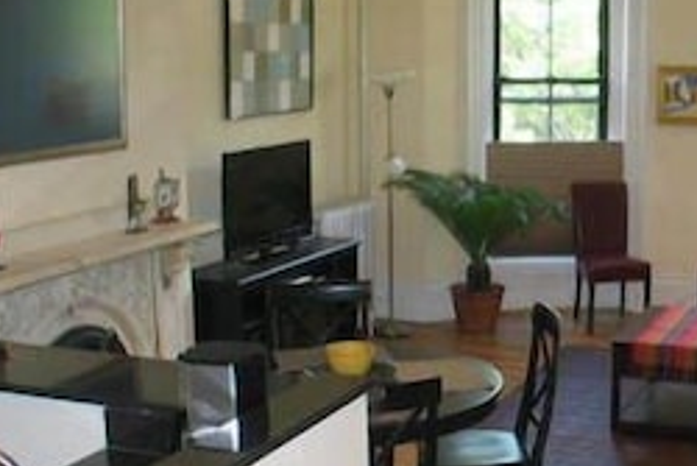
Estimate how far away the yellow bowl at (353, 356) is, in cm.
478.1
